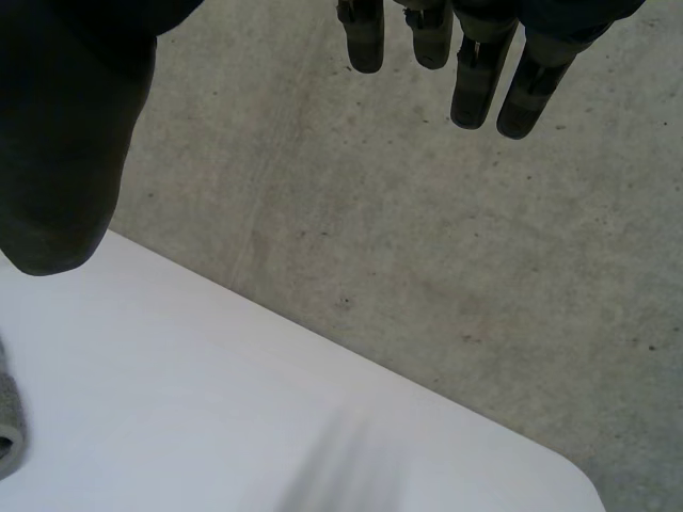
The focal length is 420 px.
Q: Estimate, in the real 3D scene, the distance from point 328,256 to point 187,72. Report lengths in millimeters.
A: 409
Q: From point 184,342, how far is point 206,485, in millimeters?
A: 226
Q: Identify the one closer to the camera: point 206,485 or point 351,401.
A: point 206,485
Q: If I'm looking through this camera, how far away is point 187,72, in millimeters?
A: 733
